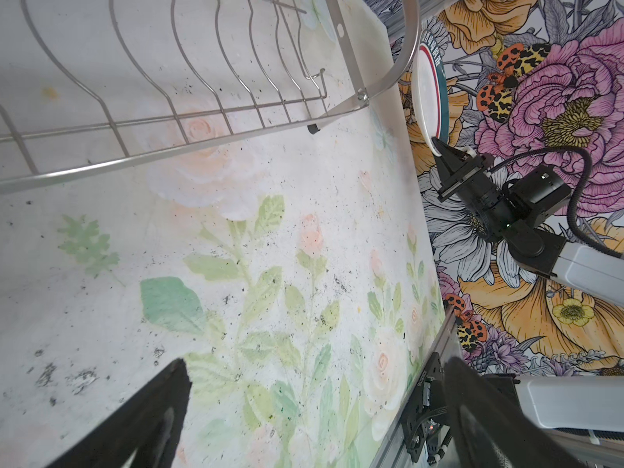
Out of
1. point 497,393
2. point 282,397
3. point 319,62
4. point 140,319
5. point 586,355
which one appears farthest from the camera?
point 586,355

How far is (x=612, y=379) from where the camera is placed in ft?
1.101

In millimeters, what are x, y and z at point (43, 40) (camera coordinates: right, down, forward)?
(-154, -104, 152)

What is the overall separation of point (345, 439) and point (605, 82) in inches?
29.55

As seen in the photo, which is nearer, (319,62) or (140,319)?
(140,319)

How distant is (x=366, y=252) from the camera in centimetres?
40.4

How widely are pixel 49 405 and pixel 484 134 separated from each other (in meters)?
0.802

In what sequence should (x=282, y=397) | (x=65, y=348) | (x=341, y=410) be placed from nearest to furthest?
(x=65, y=348), (x=282, y=397), (x=341, y=410)

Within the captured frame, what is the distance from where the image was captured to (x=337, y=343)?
1.046ft

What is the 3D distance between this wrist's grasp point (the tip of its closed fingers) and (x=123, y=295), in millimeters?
138

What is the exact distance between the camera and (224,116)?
0.763 ft

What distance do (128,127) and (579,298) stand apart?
0.839 m

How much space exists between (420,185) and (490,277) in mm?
287

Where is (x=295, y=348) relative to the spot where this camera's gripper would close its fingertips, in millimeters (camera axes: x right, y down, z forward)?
(-19, 59, 170)

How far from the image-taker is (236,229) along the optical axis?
233 millimetres

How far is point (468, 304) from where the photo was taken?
2.334 ft

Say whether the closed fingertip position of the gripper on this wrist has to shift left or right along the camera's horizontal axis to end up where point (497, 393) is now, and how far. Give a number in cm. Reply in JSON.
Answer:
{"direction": "right", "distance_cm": 5.2}

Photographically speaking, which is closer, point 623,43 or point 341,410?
point 341,410

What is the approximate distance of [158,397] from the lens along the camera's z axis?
75 millimetres

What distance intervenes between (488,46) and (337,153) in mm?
528

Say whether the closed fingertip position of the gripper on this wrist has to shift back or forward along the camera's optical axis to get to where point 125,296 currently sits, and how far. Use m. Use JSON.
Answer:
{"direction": "forward", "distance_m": 0.070}

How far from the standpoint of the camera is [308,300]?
29.1cm

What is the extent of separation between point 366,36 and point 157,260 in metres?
0.584

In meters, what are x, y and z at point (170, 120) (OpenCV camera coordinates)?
(-0.107, -0.081, 0.200)

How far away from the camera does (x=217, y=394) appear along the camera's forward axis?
20.2cm

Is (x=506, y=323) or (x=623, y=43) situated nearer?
(x=623, y=43)

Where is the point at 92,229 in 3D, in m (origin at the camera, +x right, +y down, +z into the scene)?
(-0.129, -0.003, 0.158)
